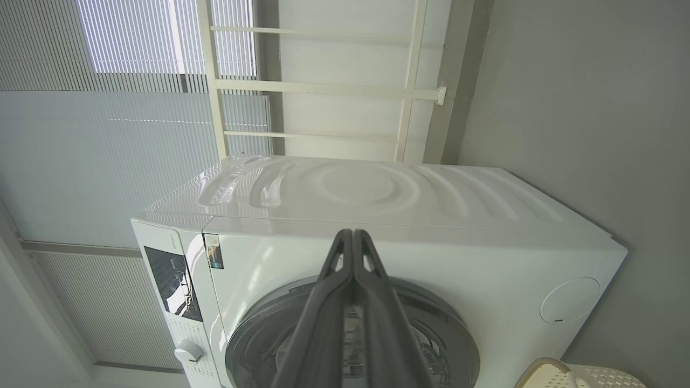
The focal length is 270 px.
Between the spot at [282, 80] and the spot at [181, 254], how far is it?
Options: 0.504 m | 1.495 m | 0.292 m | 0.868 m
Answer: 0.868 m
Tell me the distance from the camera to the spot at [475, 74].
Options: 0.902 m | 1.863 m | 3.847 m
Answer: 0.902 m
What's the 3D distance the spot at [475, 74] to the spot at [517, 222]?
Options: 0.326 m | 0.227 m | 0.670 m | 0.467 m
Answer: 0.670 m
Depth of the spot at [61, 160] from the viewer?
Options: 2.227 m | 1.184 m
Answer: 1.184 m
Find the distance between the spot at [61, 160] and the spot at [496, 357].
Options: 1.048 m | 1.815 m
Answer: 1.815 m
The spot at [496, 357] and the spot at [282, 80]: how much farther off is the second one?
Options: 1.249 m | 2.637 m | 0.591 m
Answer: 0.591 m
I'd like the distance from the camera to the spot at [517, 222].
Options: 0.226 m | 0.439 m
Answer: 0.439 m
